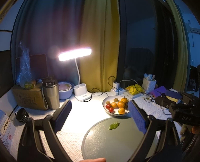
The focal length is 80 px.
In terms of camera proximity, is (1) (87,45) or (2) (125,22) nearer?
(1) (87,45)

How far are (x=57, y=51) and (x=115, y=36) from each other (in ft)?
1.288

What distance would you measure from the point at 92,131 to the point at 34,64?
1.648ft

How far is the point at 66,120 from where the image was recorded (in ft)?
0.999

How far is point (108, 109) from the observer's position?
39.8 cm

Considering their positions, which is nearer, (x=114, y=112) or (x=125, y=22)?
(x=114, y=112)

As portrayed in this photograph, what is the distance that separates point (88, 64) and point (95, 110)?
28.5cm

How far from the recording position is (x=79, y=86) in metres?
0.508

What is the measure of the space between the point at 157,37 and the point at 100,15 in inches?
33.38

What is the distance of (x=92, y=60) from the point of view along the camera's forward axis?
46.8cm

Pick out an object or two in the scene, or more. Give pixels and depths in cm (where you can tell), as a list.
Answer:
- leaf (113, 125): 29.5 cm
- cardboard box (28, 96)
- board (112, 140): 22.1 cm

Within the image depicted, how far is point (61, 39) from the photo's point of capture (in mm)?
399

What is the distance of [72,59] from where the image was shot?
44.6 centimetres

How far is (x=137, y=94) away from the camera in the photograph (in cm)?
52.4

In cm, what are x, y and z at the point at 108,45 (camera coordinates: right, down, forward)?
(5.8, -22.5, 45.2)

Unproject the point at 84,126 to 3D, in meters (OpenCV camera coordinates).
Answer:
(-0.067, 0.201, 0.288)

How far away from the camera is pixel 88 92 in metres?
0.534

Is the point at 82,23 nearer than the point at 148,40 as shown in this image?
Yes
